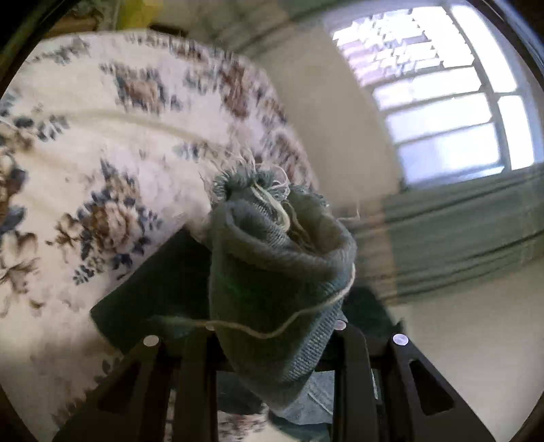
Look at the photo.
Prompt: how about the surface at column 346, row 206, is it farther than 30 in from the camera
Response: Yes.

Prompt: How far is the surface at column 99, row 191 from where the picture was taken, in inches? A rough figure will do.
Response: The camera is 10 in from the surface at column 99, row 191.

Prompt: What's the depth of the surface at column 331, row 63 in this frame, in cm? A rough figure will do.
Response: 97 cm, roughly.

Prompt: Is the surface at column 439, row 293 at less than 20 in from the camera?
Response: No.

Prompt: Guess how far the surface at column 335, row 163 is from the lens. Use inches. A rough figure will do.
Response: Maybe 50 in.

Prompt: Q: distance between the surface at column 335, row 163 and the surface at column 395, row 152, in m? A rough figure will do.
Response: Close to 0.45 m.

